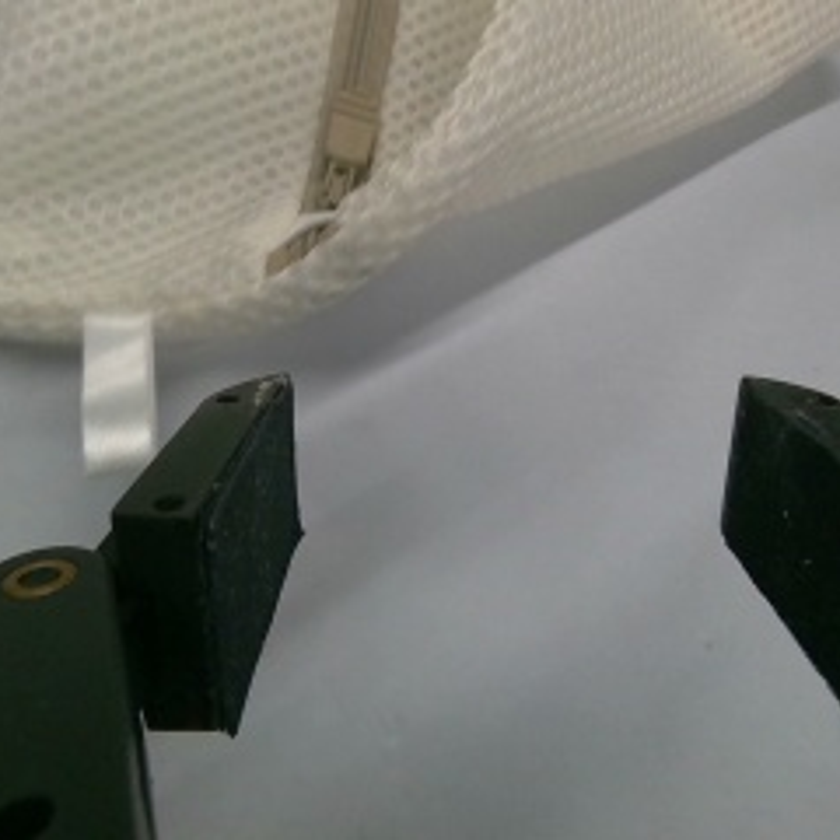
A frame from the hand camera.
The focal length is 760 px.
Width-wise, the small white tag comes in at 0.5 in.
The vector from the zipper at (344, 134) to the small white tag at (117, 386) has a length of 3.1 in.
